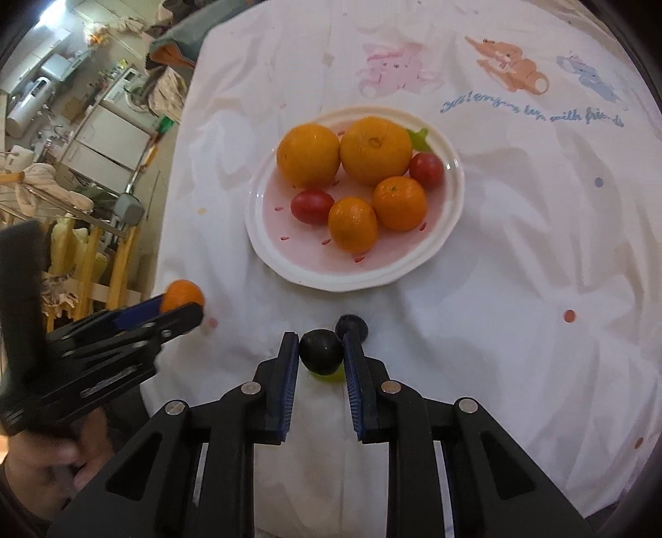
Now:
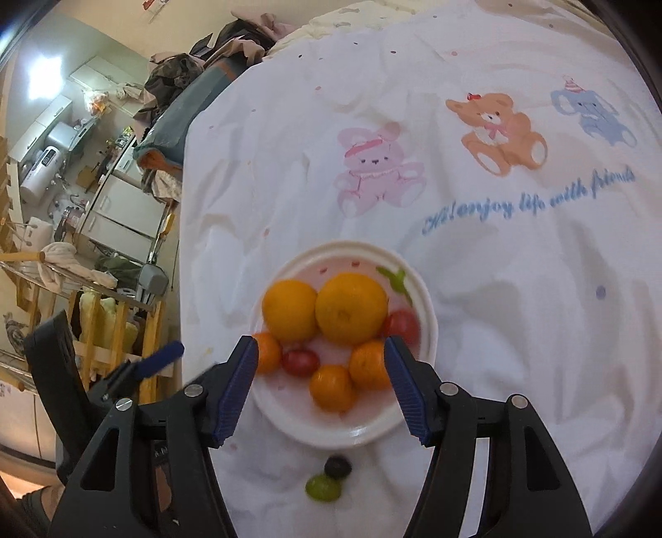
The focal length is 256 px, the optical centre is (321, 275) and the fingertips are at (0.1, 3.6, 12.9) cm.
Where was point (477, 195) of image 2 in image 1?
[489, 93]
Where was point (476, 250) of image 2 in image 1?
[490, 124]
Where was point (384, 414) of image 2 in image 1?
[411, 254]
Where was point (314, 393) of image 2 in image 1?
[332, 225]
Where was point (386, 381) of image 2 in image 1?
[419, 210]
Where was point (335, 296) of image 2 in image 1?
[366, 124]
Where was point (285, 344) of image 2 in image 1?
[299, 187]
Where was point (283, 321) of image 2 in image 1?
[302, 159]
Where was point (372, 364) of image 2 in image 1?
[404, 189]
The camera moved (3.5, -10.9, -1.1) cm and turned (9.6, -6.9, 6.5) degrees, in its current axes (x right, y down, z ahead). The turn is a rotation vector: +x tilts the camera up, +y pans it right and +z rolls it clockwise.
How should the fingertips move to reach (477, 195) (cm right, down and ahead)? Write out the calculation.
In image 1: (489, 93)
Lens distortion: too large to triangulate
Depth ≈ 19.1 cm
Right of the camera ≈ 14.1 cm
Down from the camera ≈ -7.2 cm
Offset = (right, down, depth) - fingertips = (14.1, -7.2, 19.1) - (0.1, 3.6, 12.9) = (14.0, -10.8, 6.2) cm
Would closing now pinch that exact spot? no
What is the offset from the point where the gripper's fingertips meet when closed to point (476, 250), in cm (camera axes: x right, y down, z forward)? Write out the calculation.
In image 1: (490, 124)
Lens distortion: too large to triangulate
Depth ≈ 18.1 cm
Right of the camera ≈ 12.7 cm
Down from the camera ≈ -2.0 cm
Offset = (right, down, depth) - fingertips = (12.7, -2.0, 18.1) - (0.1, 3.6, 12.9) = (12.6, -5.6, 5.2) cm
Would closing now pinch that exact spot? no
